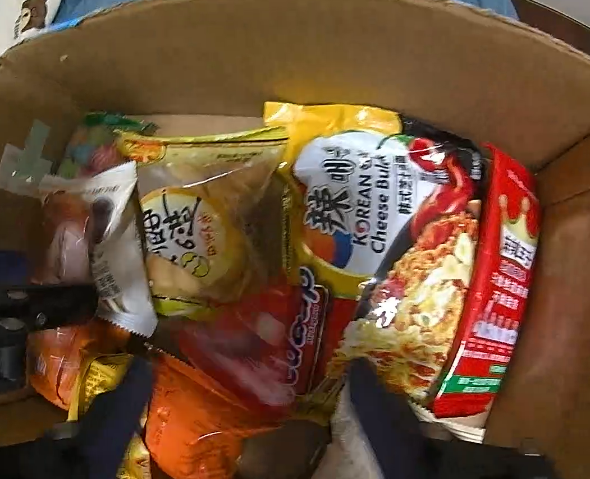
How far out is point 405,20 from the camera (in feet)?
0.32

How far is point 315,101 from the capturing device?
6.57 inches

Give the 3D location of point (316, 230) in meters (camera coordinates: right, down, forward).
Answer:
(0.009, -0.004, 0.151)

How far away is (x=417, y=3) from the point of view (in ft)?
0.29

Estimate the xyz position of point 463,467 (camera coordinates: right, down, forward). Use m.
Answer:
(0.043, 0.052, 0.063)

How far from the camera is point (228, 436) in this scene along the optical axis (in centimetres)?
14.7

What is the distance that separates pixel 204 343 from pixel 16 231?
150mm

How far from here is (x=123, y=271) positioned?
0.539 feet

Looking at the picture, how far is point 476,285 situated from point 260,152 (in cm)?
11.6

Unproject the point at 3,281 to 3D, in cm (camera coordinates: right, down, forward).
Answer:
(-14.5, 1.8, 12.8)

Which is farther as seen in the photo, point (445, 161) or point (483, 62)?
point (445, 161)

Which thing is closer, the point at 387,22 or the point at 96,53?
the point at 387,22

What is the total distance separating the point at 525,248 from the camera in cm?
15.0

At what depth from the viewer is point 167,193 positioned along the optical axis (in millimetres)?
149

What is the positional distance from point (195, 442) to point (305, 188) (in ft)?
0.43

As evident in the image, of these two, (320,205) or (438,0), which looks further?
(320,205)

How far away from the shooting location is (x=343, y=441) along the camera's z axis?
0.406 feet

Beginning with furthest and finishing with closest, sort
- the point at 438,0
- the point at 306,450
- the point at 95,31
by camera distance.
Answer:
the point at 306,450, the point at 95,31, the point at 438,0

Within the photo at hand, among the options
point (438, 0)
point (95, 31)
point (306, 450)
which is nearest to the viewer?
point (438, 0)

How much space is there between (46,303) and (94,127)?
148 millimetres

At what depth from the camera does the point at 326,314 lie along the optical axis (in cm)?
14.3

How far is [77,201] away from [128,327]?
76mm

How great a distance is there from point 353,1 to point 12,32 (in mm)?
1078
